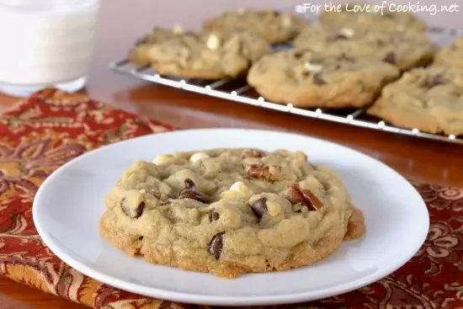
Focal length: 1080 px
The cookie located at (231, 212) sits 16.3 inches from the camera.
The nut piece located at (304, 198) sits 17.1 inches from the camera.
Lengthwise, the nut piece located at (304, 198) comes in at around 0.6 inches.
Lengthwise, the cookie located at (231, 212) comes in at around 4.0 inches.
